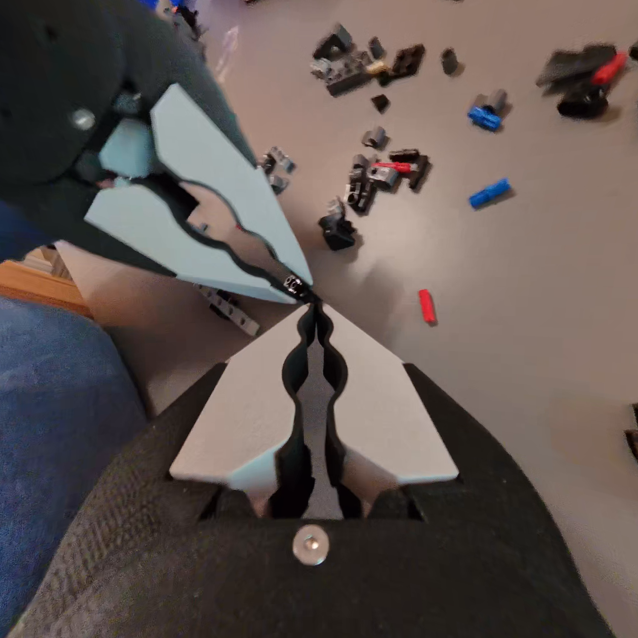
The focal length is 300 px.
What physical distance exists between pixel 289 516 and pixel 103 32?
0.692 feet

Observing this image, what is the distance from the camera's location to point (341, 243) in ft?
0.575

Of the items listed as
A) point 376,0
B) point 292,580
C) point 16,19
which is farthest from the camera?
point 376,0

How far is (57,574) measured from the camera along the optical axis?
0.152 ft

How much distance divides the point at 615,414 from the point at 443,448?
0.075 meters

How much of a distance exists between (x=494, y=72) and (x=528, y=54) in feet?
0.045

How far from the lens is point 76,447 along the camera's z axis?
0.587 ft

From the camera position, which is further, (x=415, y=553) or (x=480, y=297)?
(x=480, y=297)

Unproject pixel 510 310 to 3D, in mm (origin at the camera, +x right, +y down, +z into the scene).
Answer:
(77, -3, 124)

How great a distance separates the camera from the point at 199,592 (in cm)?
4.2

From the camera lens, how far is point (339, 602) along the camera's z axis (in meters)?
0.041

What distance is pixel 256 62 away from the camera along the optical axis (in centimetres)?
29.5

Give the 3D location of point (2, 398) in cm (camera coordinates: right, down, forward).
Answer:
(-17.6, 4.5, 16.4)

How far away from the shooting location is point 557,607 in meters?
0.044

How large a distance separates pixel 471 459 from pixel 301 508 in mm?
115

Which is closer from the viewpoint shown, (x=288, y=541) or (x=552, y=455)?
(x=288, y=541)

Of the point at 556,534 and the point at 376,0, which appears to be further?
the point at 376,0

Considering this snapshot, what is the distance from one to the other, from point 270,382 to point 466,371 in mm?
86

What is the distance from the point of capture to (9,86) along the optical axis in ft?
0.341

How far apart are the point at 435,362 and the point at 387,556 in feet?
0.324

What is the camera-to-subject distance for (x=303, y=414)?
0.165 metres

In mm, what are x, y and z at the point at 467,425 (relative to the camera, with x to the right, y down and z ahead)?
(37, 27, 74)

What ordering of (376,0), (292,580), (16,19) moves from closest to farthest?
(292,580) → (16,19) → (376,0)
